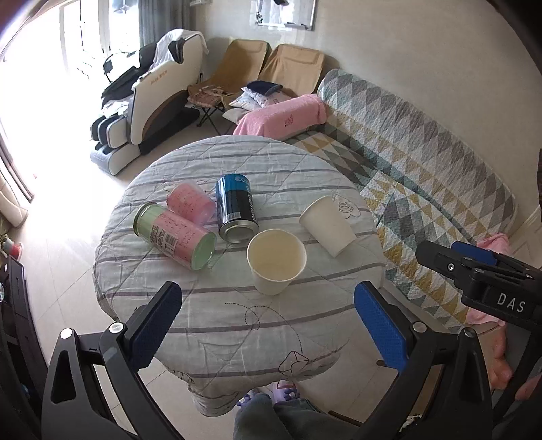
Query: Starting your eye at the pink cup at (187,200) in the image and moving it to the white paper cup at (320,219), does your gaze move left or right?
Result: Right
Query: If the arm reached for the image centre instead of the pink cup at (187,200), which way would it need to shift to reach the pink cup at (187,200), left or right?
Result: Left
